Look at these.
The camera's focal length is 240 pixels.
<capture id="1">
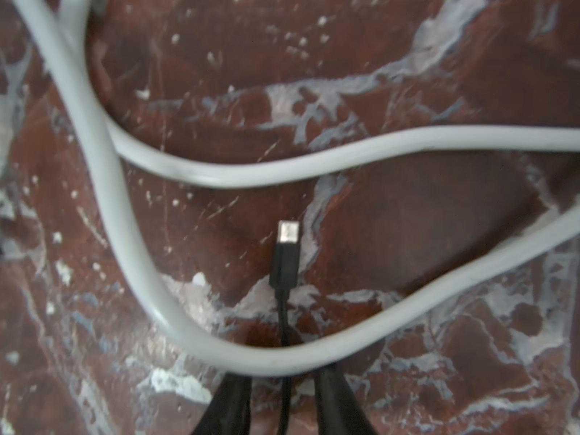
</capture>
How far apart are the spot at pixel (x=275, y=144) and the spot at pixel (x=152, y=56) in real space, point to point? That's roughly 51 millimeters.
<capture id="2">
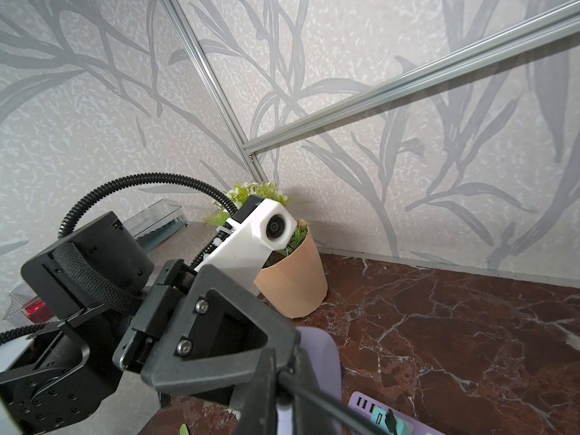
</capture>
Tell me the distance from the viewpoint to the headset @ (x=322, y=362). Maybe 110 millimeters.
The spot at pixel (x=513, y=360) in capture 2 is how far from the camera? The camera is 379 millimeters from the spot at pixel (x=513, y=360) in capture 2.
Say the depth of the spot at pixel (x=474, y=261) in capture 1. Estimated at 96 millimeters.
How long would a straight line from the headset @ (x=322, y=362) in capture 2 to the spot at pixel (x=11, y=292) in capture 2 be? They're about 692 millimeters apart.
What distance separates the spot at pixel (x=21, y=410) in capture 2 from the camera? Around 175 millimeters.
